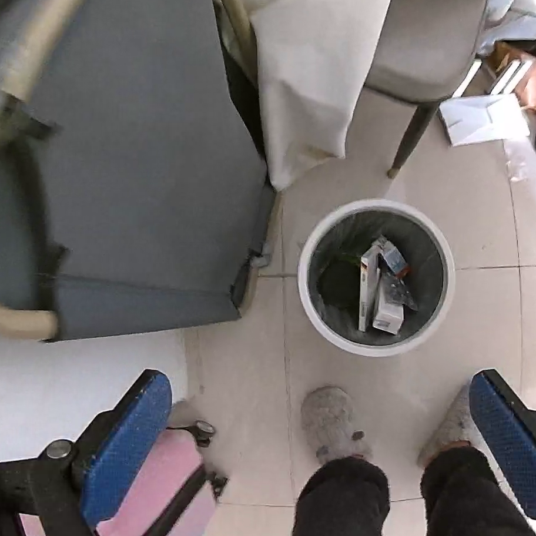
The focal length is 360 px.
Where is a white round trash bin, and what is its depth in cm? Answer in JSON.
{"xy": [357, 224], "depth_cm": 62.0}
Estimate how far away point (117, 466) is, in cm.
6.7
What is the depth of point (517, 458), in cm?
7.3
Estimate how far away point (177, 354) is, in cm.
67.8
